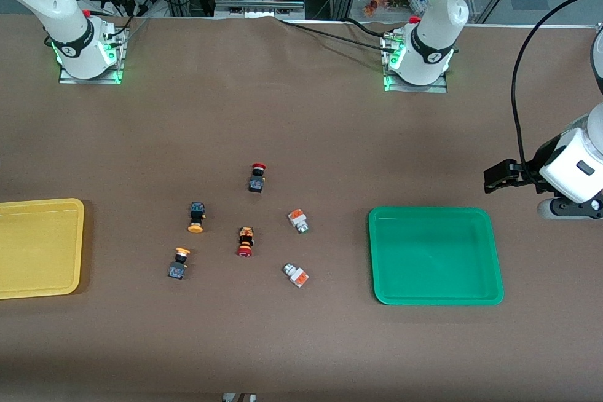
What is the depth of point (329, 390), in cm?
96.9
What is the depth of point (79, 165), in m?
1.16
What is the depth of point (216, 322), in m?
1.02
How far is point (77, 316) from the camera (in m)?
1.02
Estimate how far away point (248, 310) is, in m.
1.03
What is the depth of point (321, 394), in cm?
96.7
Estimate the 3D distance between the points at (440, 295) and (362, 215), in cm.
28.6
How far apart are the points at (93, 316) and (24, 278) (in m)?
0.21
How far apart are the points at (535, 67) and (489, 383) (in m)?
0.99
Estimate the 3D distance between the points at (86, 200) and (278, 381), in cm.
70.8
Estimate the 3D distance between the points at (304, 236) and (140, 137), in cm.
56.5
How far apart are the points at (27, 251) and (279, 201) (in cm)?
69.5
